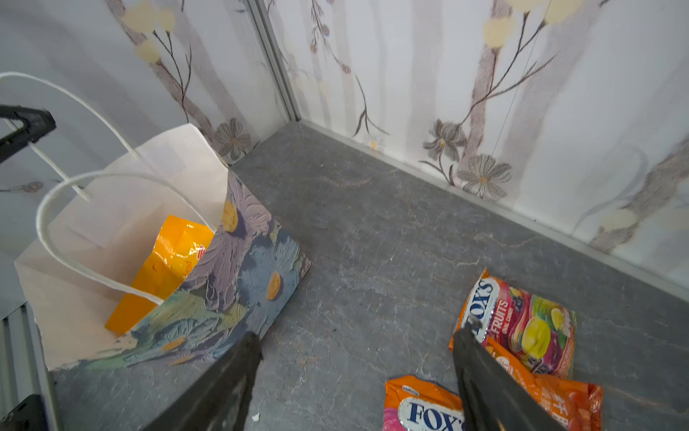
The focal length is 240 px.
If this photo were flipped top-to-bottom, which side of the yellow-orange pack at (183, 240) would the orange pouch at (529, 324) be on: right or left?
Right.
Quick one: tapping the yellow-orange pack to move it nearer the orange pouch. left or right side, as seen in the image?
Left.
